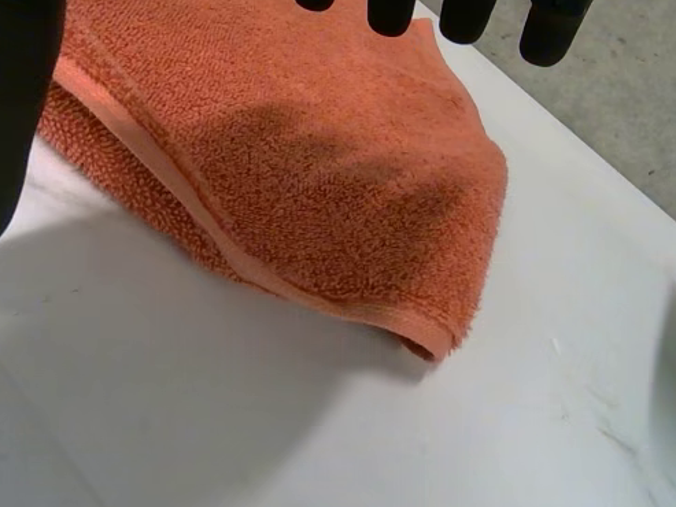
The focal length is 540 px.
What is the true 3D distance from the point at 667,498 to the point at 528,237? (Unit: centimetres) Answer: 13.2 centimetres
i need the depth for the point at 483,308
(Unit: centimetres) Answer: 22.0 centimetres
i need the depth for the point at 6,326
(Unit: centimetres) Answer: 11.5 centimetres
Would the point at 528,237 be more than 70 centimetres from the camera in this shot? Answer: No
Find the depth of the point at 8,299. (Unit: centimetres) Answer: 11.8 centimetres
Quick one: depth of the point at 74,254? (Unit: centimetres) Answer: 13.1 centimetres
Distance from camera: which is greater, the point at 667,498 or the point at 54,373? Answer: The point at 667,498
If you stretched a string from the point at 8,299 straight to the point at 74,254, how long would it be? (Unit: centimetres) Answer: 1.9 centimetres
